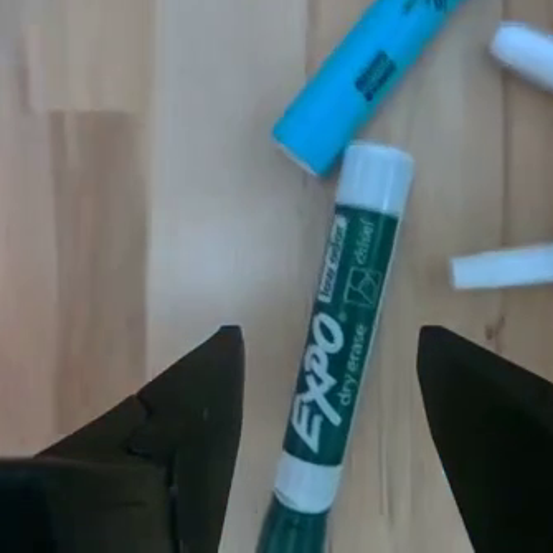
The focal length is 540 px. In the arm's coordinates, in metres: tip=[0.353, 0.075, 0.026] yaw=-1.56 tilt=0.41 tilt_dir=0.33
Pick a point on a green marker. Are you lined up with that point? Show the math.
Green marker: at (324, 370)
Spot straight below the gripper: (341, 343)
Error right in the picture ≈ -0.004 m
Error up in the picture ≈ -0.007 m
Picture right, in the arm's axes = (cos(yaw), sin(yaw)) = (cos(-1.56), sin(-1.56)) = (0.011, -1.000)
Picture up, in the arm's axes = (-sin(yaw), cos(yaw)) = (1.000, 0.011)
Move = error right * picture right + error up * picture up = -0.004 * (0.011, -1.000) + (-0.007) * (1.000, 0.011) = (-0.007, 0.004) m
Goal = tip + move = (0.353, 0.075) + (-0.007, 0.004) = (0.346, 0.079) m
Distance to move = sqrt((-0.007)^2 + 0.004^2) = 0.008 m
Lined up (within 0.02 m)? 0.008 < 0.02, so yes
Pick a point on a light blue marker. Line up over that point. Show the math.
Light blue marker: at (375, 58)
Spot straight below the gripper: (341, 343)
Error right in the picture ≈ 0.010 m
Error up in the picture ≈ 0.070 m
Picture right, in the arm's axes = (cos(yaw), sin(yaw)) = (cos(-1.56), sin(-1.56)) = (0.011, -1.000)
Picture up, in the arm's axes = (-sin(yaw), cos(yaw)) = (1.000, 0.011)
Move = error right * picture right + error up * picture up = 0.010 * (0.011, -1.000) + 0.070 * (1.000, 0.011) = (0.070, -0.009) m
Goal = tip + move = (0.353, 0.075) + (0.070, -0.009) = (0.423, 0.066) m
Distance to move = sqrt(0.070^2 + (-0.009)^2) = 0.071 m
Lined up before the move (within 0.02 m)? 0.071 >= 0.02, so no
